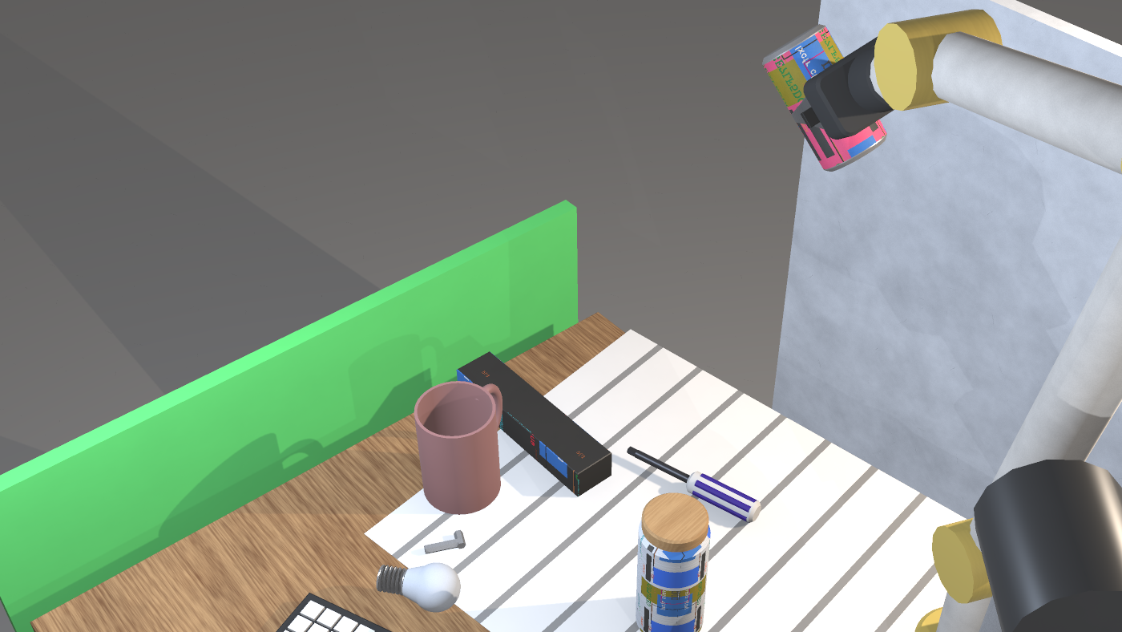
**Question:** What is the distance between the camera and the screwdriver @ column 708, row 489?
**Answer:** 1.33 metres

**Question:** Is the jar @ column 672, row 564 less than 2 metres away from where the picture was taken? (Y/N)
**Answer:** Y

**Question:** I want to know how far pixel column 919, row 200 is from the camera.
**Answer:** 1.58 metres

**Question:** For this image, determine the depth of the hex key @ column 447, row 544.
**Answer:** 1.30 metres

